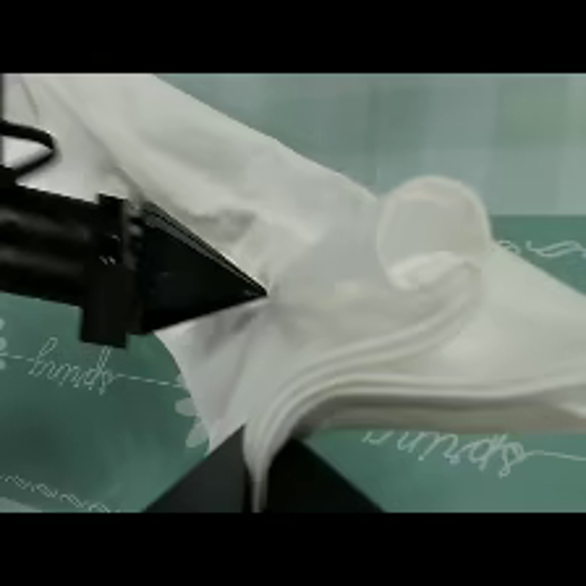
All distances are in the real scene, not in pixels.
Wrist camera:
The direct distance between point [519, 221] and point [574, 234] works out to 2.9 centimetres.
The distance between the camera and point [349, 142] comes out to 38.9 centimetres.
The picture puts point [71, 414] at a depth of 50.0 centimetres.
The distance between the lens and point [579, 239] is 33.0 centimetres.
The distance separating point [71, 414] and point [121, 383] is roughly 6.0 centimetres.
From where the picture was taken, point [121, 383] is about 47.7 centimetres away.
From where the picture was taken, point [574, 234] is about 33.1 centimetres away.
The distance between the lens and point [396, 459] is 37.3 centimetres.
